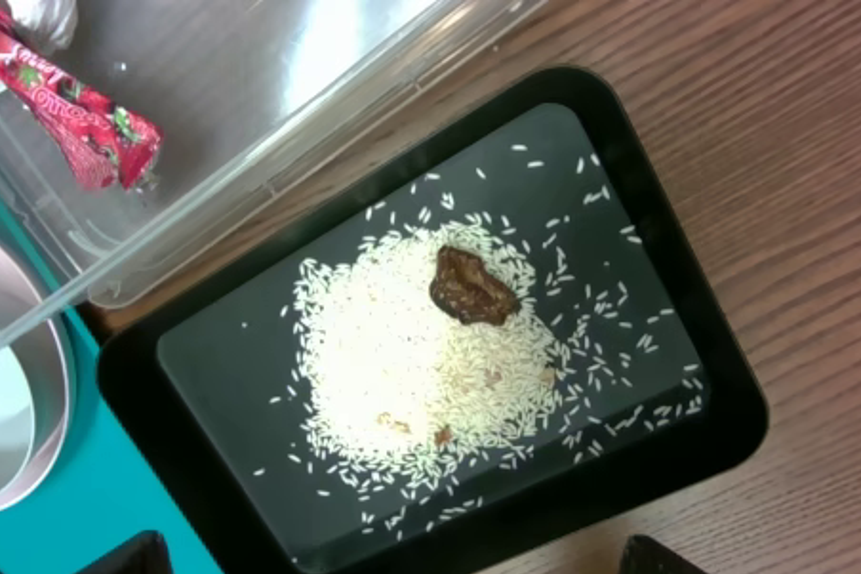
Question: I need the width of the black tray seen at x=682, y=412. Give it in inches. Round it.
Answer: 8 inches or so.

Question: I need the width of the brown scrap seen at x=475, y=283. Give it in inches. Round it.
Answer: 1 inch or so.

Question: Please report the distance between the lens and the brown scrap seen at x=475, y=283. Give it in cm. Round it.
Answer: 28 centimeters.

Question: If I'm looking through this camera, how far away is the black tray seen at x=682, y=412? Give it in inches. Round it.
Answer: The black tray seen at x=682, y=412 sits about 12 inches away.

